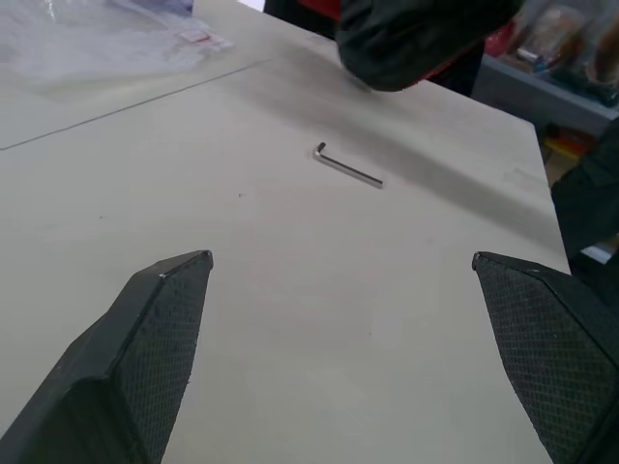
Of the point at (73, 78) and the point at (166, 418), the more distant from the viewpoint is the point at (73, 78).
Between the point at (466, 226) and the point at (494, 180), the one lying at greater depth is the point at (494, 180).
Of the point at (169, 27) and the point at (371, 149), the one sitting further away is the point at (169, 27).
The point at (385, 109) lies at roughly 0.476m from the camera.
